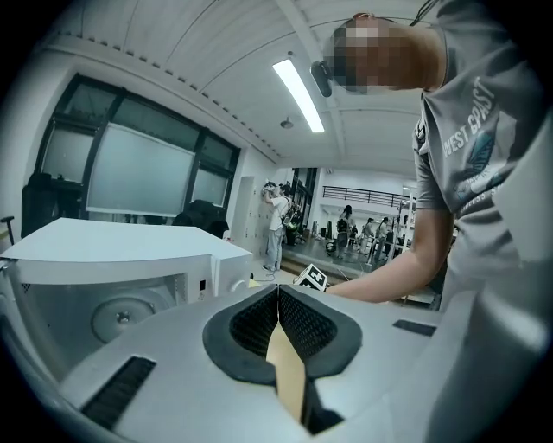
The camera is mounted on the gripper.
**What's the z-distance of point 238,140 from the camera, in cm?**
About 259.1 cm.

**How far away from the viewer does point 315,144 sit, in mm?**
About 2723 mm.

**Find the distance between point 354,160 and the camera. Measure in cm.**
About 271.2 cm.

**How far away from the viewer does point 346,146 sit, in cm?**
About 245.7 cm.

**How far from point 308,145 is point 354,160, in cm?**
About 118.2 cm.

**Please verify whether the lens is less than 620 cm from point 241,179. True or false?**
True.

